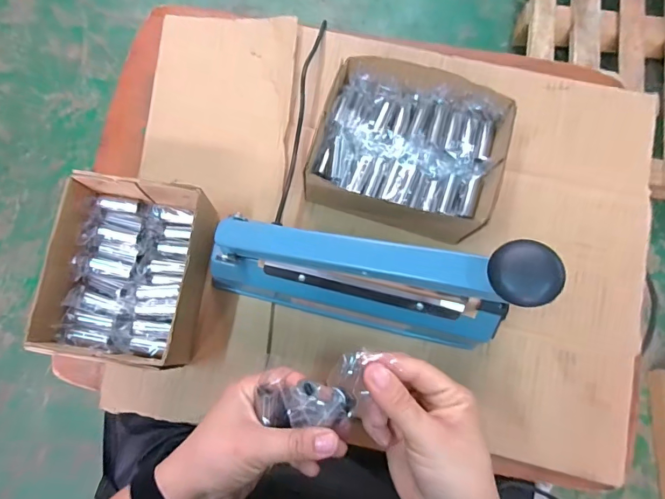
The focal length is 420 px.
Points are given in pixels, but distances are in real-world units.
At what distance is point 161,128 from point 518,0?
3.895 ft

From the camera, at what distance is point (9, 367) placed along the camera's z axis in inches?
37.84

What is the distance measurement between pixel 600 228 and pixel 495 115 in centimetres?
18.9

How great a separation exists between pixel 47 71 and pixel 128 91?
838 millimetres

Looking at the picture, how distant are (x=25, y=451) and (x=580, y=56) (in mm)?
1672

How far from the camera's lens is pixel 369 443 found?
320mm

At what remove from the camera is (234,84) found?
1.795ft

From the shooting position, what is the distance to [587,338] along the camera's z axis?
50.9 centimetres

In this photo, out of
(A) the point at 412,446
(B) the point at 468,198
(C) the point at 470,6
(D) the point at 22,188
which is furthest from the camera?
(C) the point at 470,6

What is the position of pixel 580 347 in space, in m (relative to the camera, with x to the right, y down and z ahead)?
(0.278, 0.111, 0.506)

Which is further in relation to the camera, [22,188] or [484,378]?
[22,188]

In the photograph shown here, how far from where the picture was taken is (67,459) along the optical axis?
0.957m

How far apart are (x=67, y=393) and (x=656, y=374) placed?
4.558ft

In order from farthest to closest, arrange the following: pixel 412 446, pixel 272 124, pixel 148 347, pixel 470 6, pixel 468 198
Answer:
pixel 470 6 → pixel 272 124 → pixel 468 198 → pixel 148 347 → pixel 412 446

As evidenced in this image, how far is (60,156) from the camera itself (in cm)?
109.7

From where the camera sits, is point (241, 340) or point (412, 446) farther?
point (241, 340)

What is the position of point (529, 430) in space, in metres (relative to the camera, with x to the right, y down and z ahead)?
(0.213, 0.197, 0.483)

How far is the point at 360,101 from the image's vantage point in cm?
50.2

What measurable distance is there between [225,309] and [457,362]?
0.899 ft

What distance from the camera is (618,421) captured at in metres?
0.490

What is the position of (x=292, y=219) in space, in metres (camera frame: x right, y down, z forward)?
(-0.050, -0.037, 0.518)

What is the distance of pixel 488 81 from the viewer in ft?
1.843

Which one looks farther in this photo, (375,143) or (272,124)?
(272,124)
